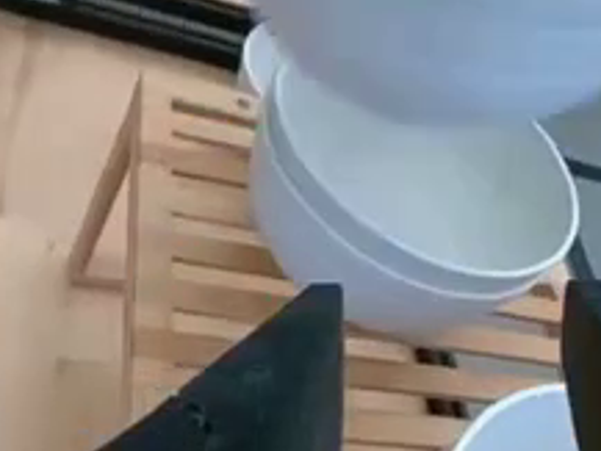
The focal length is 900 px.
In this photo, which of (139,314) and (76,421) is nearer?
(139,314)

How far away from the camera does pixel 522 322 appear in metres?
0.479

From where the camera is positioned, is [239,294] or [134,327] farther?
[239,294]

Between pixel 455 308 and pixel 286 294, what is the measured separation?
8.9 centimetres

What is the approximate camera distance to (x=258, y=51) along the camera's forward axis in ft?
2.267

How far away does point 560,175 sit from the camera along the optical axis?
1.346ft

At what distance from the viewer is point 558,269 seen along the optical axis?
51.3 cm

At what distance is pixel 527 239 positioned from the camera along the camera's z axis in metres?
0.402

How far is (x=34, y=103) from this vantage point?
26.24 inches

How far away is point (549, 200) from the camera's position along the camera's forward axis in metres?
0.408

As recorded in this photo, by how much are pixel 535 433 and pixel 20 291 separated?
0.360 metres

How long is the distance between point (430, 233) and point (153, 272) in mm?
126

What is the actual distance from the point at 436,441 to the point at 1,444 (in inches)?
9.50

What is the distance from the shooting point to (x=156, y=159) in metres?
0.439

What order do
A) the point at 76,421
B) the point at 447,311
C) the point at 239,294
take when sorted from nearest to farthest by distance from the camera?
the point at 447,311
the point at 239,294
the point at 76,421

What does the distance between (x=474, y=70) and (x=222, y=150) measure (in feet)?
0.851

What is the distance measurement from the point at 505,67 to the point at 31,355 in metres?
0.398

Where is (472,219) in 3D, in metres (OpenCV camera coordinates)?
(0.082, -0.003, 0.420)

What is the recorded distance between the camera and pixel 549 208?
405 mm

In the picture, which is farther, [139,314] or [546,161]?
[546,161]

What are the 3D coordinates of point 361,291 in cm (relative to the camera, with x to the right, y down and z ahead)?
(2.5, 2.6, 35.4)

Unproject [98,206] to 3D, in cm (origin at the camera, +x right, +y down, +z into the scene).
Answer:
(-11.7, -1.2, 53.4)

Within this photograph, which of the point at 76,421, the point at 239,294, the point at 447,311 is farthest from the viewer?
the point at 76,421
